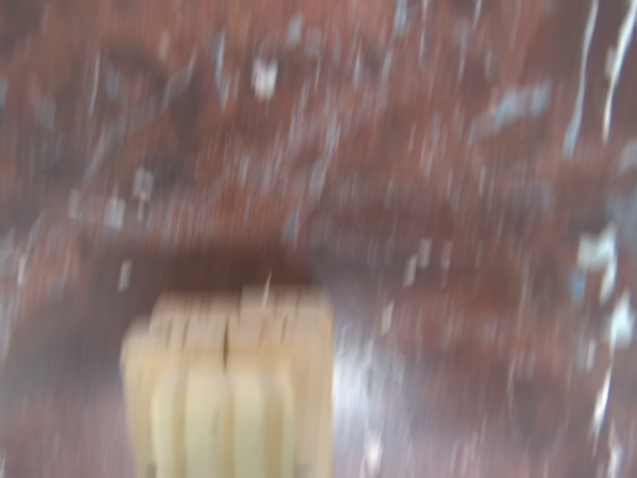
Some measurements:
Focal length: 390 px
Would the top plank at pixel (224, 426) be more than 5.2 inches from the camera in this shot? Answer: no
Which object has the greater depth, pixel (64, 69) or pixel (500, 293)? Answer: pixel (500, 293)
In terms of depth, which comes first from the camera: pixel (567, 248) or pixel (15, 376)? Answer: pixel (15, 376)
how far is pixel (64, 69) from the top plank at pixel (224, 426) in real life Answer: approx. 3.7 inches
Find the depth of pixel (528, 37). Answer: approx. 4.7 inches
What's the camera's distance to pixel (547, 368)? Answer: approx. 5.5 inches
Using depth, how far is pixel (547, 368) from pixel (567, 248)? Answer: approx. 1.4 inches
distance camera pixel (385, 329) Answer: approx. 5.0 inches
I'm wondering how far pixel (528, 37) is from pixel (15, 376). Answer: approx. 6.8 inches
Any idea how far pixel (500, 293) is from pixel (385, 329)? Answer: approx. 1.4 inches
